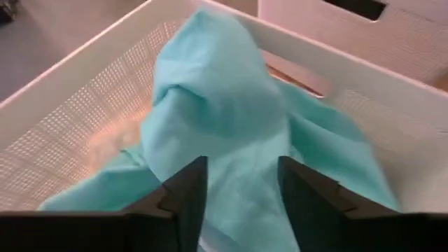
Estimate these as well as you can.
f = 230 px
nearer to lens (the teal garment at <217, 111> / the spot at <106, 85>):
the teal garment at <217, 111>
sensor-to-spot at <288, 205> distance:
93 mm
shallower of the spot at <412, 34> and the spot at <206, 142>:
the spot at <206, 142>
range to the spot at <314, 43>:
183 mm
